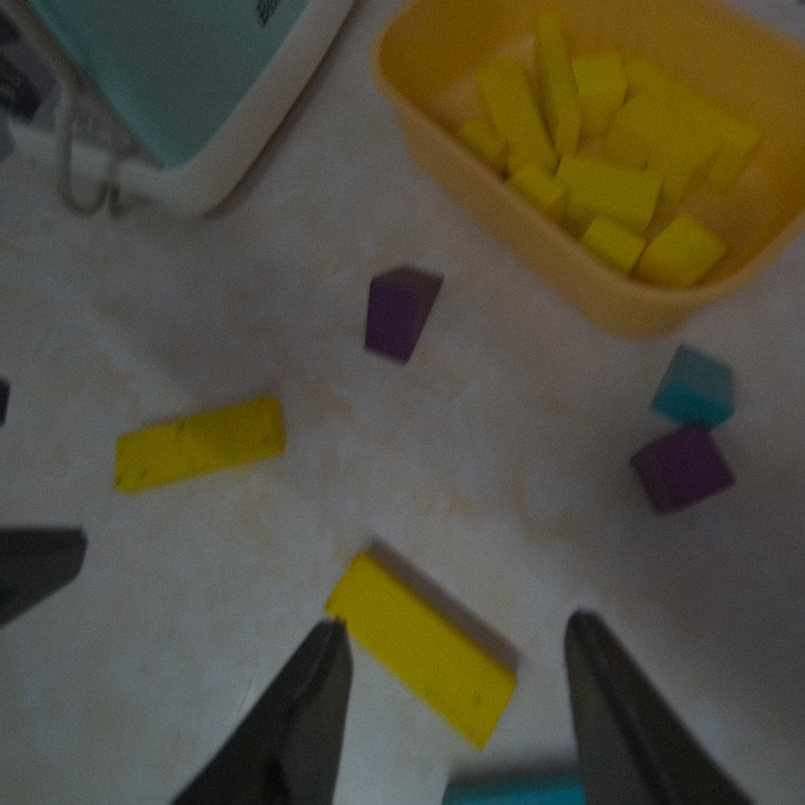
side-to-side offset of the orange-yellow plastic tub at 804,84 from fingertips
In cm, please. 18 cm right.
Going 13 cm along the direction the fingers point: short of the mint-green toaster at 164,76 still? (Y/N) Y.
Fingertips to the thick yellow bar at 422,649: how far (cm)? 12 cm.
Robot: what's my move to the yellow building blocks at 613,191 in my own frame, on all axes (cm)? 9 cm right / 7 cm up / 23 cm forward.
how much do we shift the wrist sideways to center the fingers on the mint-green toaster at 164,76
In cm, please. 16 cm left.
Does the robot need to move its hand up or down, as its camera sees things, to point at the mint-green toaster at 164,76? Up.
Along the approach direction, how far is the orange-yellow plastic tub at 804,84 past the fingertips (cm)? 21 cm.
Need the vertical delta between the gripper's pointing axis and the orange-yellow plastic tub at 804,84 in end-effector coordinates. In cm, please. 11 cm up.
